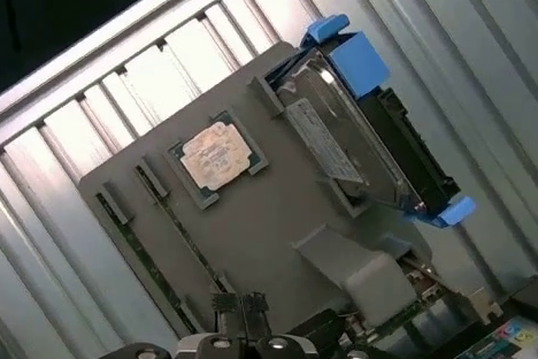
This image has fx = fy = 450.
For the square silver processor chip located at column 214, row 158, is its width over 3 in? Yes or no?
No
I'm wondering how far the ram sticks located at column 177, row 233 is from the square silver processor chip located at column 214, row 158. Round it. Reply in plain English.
roughly 3 in
